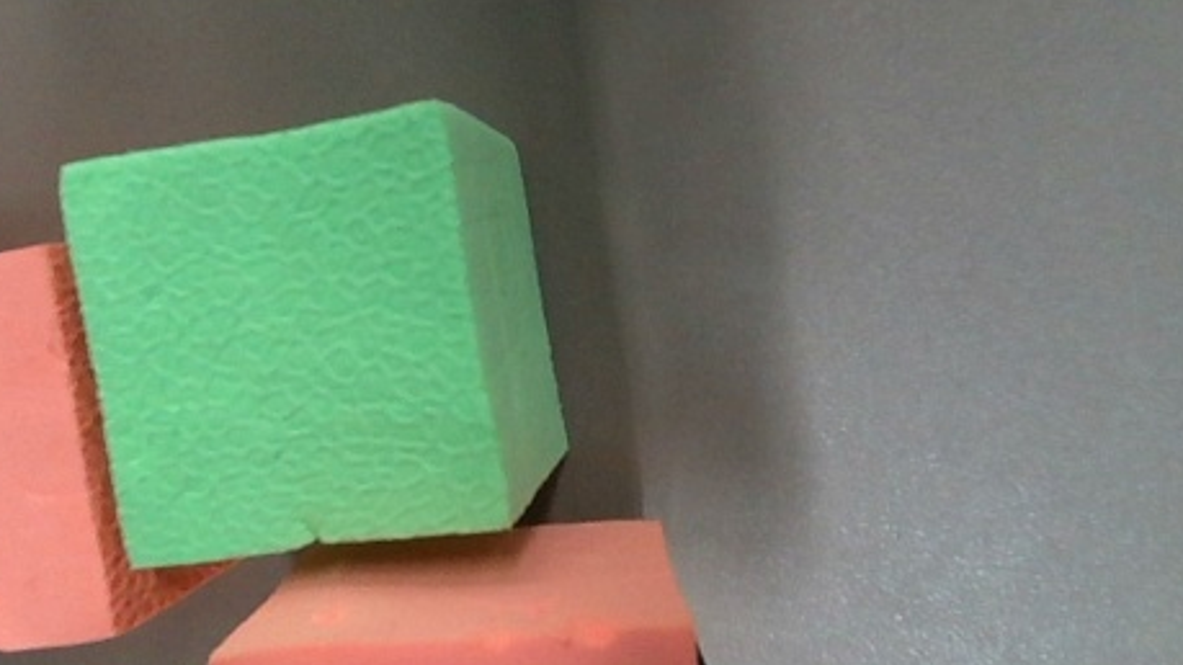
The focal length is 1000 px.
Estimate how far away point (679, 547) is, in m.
0.19
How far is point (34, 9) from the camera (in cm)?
20.6
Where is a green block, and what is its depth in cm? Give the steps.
Pixel: (313, 308)
Edges: (281, 134), (353, 540)
Span in the image = √((353 − 281)² + (540 − 134)²) = 412 px
Physical span ≈ 5.5 cm
Distance from the camera = focal length × physical span ÷ span in the image = 1000 × 5.5 ÷ 412 = 13.3 cm
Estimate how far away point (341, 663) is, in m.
0.12
